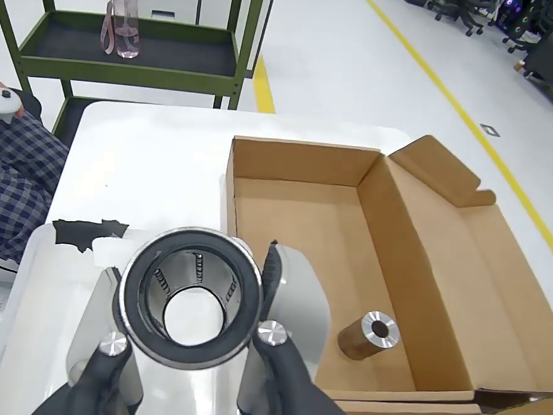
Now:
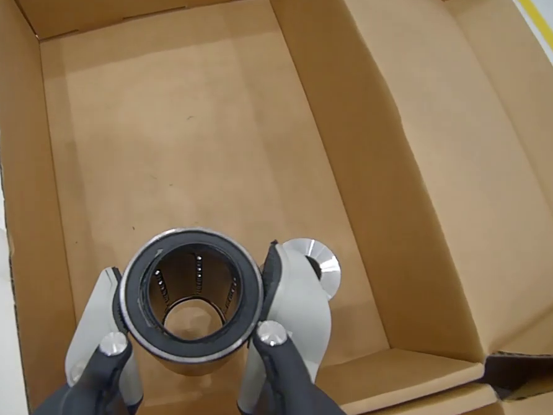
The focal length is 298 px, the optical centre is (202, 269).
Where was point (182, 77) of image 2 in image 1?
[306, 217]
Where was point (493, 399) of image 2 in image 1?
[477, 411]
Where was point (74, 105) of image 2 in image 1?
[245, 215]
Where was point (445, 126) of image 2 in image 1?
[453, 277]
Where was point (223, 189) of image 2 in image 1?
[324, 282]
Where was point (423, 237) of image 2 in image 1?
[440, 327]
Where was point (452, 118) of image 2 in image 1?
[457, 274]
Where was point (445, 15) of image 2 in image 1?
[457, 217]
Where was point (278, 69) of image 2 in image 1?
[359, 226]
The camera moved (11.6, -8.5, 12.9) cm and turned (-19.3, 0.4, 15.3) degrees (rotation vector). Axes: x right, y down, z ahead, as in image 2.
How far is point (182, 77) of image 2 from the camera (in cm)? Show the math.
In image 1: (306, 217)
Lens distortion: too large to triangulate
Estimated depth ≈ 23.1 cm
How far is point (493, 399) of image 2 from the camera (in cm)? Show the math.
In image 1: (477, 411)
Lens distortion: too large to triangulate
Estimated depth ≈ 12.5 cm
